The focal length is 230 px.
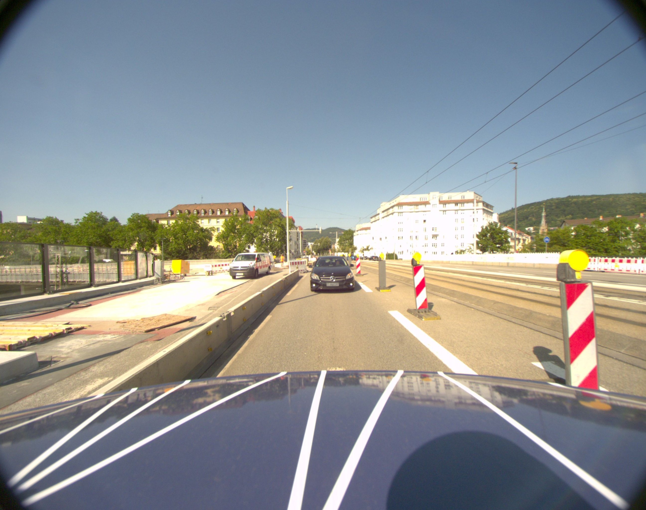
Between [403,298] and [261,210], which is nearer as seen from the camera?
[403,298]

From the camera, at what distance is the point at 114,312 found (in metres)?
7.36

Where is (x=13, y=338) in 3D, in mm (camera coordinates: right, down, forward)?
(-6445, 1677, 4702)

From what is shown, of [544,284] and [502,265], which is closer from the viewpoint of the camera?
[544,284]

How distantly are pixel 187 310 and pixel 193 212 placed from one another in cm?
7777

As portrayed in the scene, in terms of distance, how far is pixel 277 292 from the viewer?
848 cm

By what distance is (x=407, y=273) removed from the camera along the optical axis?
14.9 meters

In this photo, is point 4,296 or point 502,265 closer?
point 502,265

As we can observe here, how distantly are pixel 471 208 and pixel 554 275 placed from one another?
243 ft

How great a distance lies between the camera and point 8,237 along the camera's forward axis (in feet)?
238

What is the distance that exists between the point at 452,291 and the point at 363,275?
27.1 ft

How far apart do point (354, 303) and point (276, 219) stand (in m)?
63.8

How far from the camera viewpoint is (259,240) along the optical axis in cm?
6439

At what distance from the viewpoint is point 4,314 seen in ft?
21.0

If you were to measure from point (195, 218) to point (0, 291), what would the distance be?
44.3 meters

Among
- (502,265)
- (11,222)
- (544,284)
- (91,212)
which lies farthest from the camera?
(11,222)

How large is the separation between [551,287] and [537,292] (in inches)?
78.9

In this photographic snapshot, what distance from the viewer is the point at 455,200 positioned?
262ft

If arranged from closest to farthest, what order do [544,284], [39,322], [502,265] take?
[39,322] → [544,284] → [502,265]

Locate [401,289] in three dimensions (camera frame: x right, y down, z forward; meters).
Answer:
(3.32, 1.39, 9.71)

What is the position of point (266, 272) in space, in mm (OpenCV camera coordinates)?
(-4918, 1243, 19171)

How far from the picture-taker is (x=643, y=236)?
172ft

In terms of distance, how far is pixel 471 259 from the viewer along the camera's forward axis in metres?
31.1
